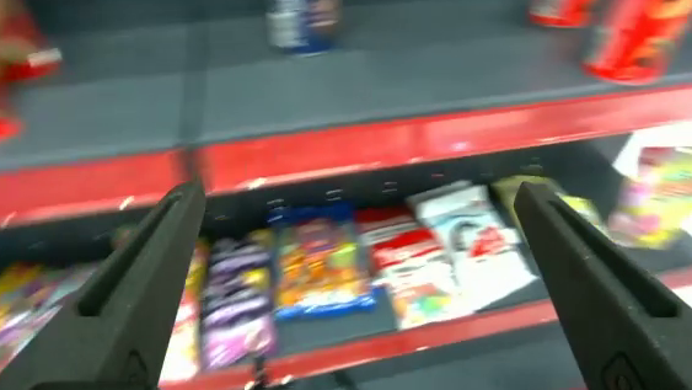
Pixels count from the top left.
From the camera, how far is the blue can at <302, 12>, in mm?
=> Maybe 433 millimeters.
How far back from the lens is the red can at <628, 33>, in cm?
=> It's roughly 38.9 centimeters from the lens.
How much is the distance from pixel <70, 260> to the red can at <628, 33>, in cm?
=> Best guess: 91.2 centimeters.
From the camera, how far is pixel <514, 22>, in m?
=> Its depth is about 0.536 meters.
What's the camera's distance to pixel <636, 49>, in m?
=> 0.390 meters from the camera.
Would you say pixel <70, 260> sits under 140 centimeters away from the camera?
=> yes
